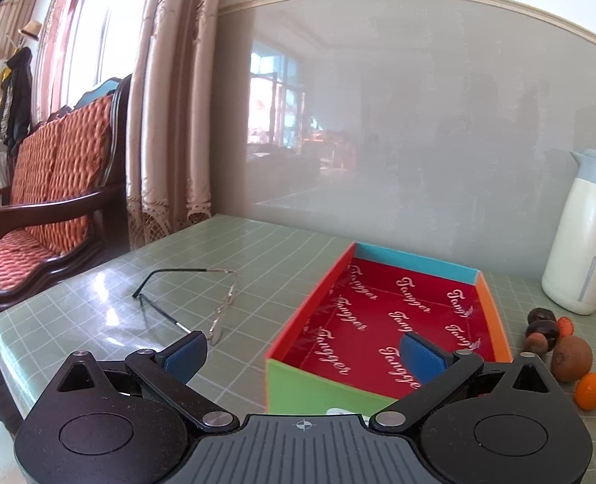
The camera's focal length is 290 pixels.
What is the distance between the camera and the spot at 354,399?
14 cm
Which lies at a shorter distance from the camera: the spot at 220,89 or the spot at 431,177?
The spot at 431,177
How far apart are the spot at 356,115 and the spot at 387,145 in real space, point to point?
8 cm
Work out how far the spot at 513,290 is from the camera's viewpoint.
38 cm
The spot at 356,115 is how far from the camera?
52 cm
Let me know the depth of the spot at 100,81.
96 cm
What's the depth to the spot at 387,145?
51 cm
